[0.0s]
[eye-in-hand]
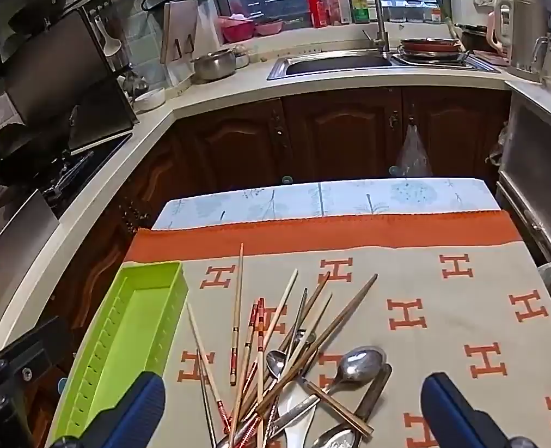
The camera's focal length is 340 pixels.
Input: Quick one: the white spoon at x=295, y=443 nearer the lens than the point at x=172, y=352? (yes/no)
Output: Yes
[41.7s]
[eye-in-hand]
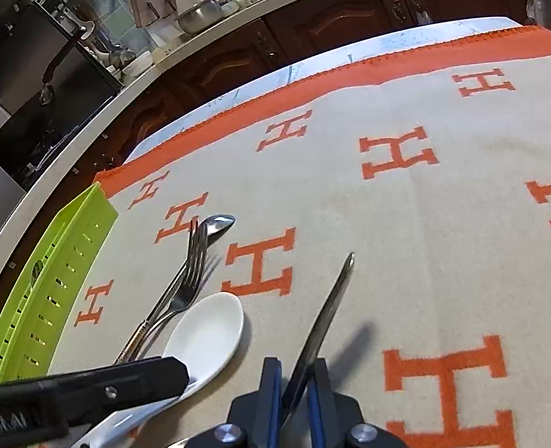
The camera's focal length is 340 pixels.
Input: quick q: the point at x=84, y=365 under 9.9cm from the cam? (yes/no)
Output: No
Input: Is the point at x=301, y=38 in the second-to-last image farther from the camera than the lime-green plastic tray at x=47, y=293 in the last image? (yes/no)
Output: Yes
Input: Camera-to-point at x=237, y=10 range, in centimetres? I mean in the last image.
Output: 117.5cm
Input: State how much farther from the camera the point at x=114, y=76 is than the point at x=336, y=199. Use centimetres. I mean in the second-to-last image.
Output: 9.2cm
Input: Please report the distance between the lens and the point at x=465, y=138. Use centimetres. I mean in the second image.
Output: 17.5cm
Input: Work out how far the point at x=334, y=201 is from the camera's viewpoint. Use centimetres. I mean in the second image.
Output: 18.8cm
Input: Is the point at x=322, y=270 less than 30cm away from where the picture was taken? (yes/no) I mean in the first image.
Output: No
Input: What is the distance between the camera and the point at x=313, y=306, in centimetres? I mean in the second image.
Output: 14.5cm
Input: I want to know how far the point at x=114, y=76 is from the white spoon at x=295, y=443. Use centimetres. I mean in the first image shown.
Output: 82.7cm
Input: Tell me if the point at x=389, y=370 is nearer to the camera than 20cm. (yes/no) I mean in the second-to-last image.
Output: No
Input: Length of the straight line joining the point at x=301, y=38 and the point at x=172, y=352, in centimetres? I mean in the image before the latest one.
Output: 140.0cm
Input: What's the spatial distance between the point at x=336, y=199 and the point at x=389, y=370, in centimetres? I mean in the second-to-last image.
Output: 36.7cm
